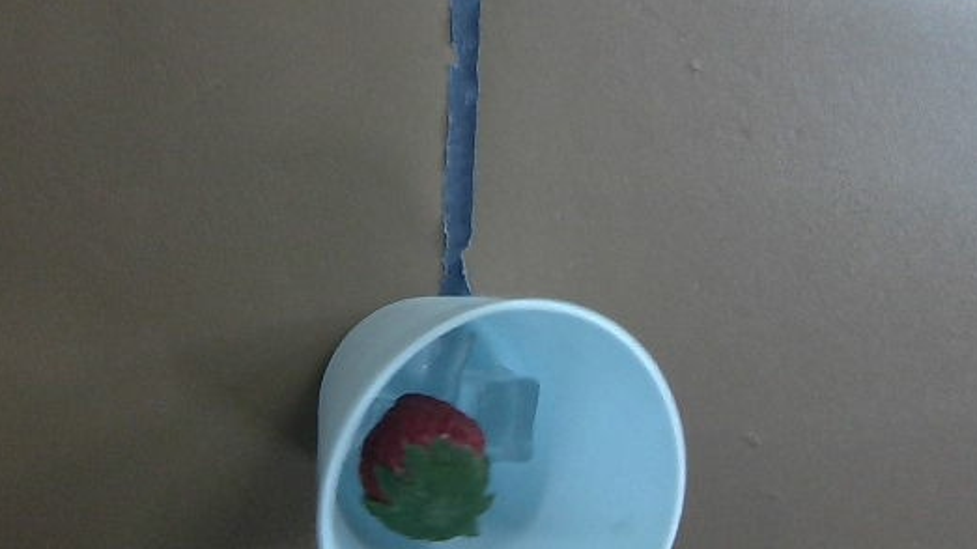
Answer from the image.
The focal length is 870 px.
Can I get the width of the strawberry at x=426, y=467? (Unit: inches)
About 1.3 inches.
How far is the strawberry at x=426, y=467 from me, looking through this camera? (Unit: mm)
Maybe 225 millimeters.
